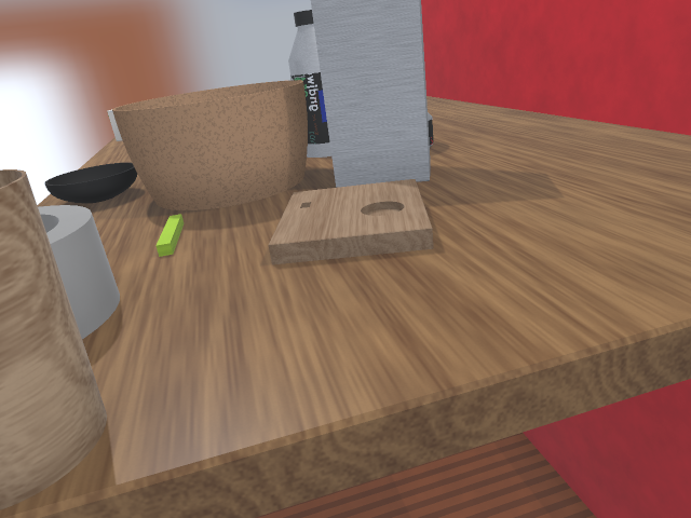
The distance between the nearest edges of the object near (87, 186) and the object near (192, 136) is 1.9 centimetres.
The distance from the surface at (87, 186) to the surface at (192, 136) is 14.4 centimetres.
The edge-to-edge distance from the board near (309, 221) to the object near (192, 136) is 4.5 centimetres.
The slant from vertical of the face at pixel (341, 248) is 0 degrees.
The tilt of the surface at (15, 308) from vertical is 3 degrees.
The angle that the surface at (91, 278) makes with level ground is 90 degrees.
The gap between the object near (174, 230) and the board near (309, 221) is 7.3 centimetres.
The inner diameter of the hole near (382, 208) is 2.8 centimetres.
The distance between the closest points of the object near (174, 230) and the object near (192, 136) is 2.9 centimetres.
